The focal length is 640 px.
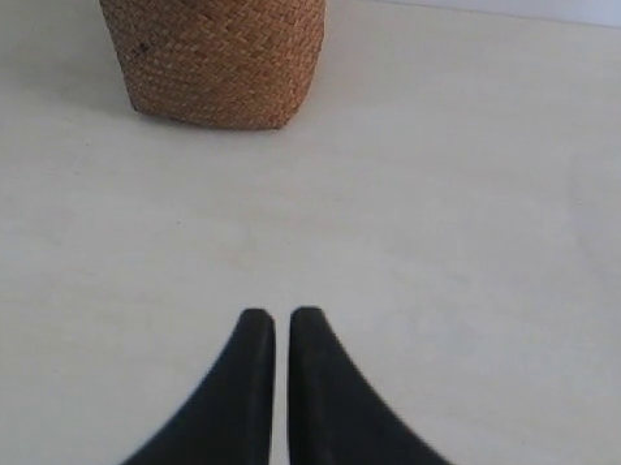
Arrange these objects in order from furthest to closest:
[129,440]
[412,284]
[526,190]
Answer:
[526,190]
[412,284]
[129,440]

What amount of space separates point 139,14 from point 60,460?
0.335 m

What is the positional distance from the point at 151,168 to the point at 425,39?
0.331 meters

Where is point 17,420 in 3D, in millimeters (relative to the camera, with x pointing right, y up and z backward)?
(-205, -130, -457)

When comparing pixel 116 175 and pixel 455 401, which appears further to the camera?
pixel 116 175

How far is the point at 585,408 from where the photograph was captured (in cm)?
46.0

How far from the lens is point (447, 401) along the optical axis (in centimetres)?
46.3

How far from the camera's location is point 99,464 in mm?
440

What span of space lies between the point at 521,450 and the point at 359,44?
17.22 inches

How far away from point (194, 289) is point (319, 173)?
0.159 meters

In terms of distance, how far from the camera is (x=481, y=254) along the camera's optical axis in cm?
53.4

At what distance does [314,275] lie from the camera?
0.524 meters

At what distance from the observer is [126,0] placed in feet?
1.636

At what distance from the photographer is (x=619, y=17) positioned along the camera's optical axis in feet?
2.248

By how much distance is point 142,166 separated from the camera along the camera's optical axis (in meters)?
0.595

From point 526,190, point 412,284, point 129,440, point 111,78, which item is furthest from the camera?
point 111,78

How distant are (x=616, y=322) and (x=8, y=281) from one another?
0.475 metres

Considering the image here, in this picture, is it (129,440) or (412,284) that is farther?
(412,284)

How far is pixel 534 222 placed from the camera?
1.811 ft

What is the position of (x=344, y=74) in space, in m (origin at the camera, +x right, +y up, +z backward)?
(0.036, 0.166, -0.667)

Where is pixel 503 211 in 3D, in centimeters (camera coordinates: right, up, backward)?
(16.5, 1.8, -55.9)

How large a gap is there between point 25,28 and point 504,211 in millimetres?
567

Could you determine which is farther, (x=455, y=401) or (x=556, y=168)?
(x=556, y=168)
